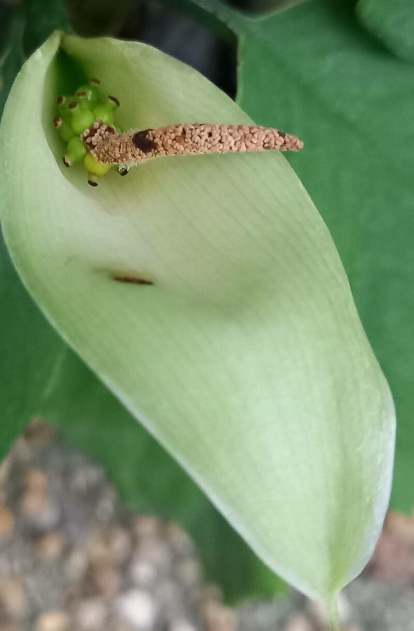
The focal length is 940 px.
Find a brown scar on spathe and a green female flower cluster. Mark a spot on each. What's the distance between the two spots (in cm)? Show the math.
Brown scar on spathe: pixel (131, 280), depth ~ 16.0 cm
Green female flower cluster: pixel (82, 120), depth ~ 18.3 cm
Offset across the image ~ 3.4 cm
Depth offset = 18.3 - 16.0 = 2.3 cm
Total distance = sqrt(offset across the image**2 + depth offset**2) = sqrt(3.4**2 + 2.3**2) = 4.1 cm
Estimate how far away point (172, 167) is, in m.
0.178
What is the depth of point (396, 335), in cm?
21.8
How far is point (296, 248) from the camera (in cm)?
16.4
